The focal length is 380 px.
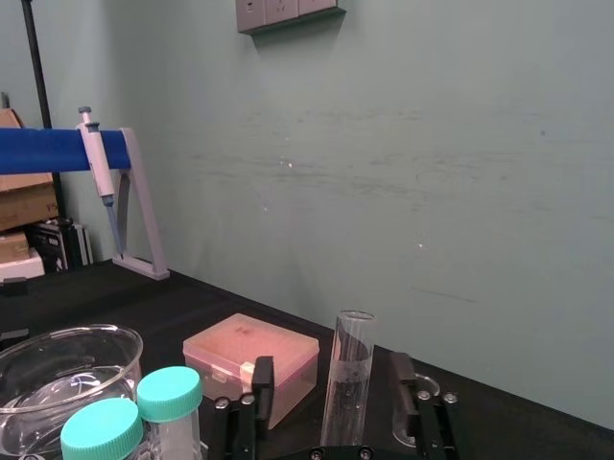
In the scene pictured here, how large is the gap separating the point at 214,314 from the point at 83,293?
25.5cm

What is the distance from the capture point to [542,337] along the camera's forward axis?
2.020 ft

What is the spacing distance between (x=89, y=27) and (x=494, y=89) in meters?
1.337

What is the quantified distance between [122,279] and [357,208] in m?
0.476

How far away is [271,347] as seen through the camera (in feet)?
1.241

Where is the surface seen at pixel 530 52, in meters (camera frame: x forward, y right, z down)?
(0.548, 0.321, -0.270)

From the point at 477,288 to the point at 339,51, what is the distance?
0.517m

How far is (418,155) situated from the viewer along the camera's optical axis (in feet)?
2.230

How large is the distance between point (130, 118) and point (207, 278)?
0.589m

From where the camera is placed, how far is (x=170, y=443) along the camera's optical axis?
203 millimetres

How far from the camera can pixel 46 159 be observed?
1.880ft

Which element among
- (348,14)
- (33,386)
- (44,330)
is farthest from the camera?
(348,14)

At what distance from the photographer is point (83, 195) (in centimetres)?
158.2

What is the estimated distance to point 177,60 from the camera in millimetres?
1032

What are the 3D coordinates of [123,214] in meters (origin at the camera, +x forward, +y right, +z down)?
(0.738, -0.368, -0.043)

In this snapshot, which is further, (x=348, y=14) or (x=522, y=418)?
(x=348, y=14)

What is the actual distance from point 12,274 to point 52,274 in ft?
3.117

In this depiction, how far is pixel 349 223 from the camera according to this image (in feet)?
2.631

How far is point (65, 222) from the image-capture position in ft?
3.387

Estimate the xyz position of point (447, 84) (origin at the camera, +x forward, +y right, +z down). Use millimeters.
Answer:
(625, 228, -252)

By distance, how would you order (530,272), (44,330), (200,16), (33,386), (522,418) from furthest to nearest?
(200,16) → (530,272) → (44,330) → (522,418) → (33,386)

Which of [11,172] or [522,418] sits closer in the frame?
[522,418]
